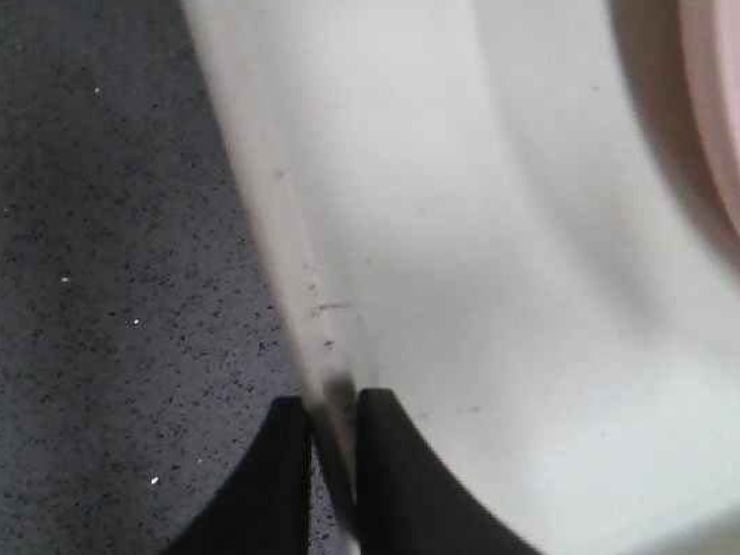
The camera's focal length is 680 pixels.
<question>What's the distance to point 207,154 from the camera position, in inches? Answer in a sentence.</question>
<answer>Point 207,154 has a depth from the camera of 11.9 inches.</answer>
<question>What's the distance to point 48,313 from the camera position, in inches? Answer in a sentence.</question>
<answer>Point 48,313 has a depth from the camera of 11.3 inches.</answer>
<question>What's the distance to point 429,309 from the camera position, in inches? Answer in a sentence.</question>
<answer>Point 429,309 has a depth from the camera of 5.8 inches.</answer>
<question>What's the distance to point 586,251 from the camera position, in inches? Answer in a sentence.</question>
<answer>Point 586,251 has a depth from the camera of 5.9 inches.</answer>
<question>What's the distance to point 487,29 from the camera position, in inches? Answer in a sentence.</question>
<answer>Point 487,29 has a depth from the camera of 5.4 inches.</answer>
<question>What's the distance to point 564,130 from the camera position, in inches? Answer in a sentence.</question>
<answer>Point 564,130 has a depth from the camera of 5.8 inches.</answer>
<question>Estimate, in the real 3D scene, the distance from point 429,309 to point 48,313. I need it in inches. Answer in a sentence.</question>
<answer>The distance from point 429,309 to point 48,313 is 8.1 inches.</answer>
